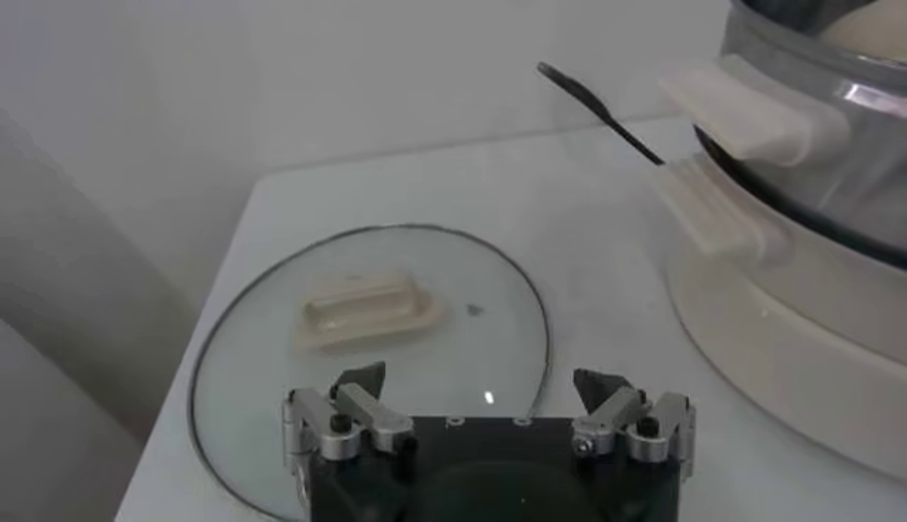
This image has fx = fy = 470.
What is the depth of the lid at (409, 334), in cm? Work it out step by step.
Real size ≈ 27.9 cm
Edge pixels: (192, 432), (529, 281)
Apparent size = √((529 − 192)² + (432 − 281)²) = 369 px
Depth = focal length × real size ÷ apparent size = 470 × 27.9 ÷ 369 = 35.5 cm
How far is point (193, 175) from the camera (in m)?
0.572
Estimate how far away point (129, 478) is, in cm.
64.9
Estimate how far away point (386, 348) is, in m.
0.360
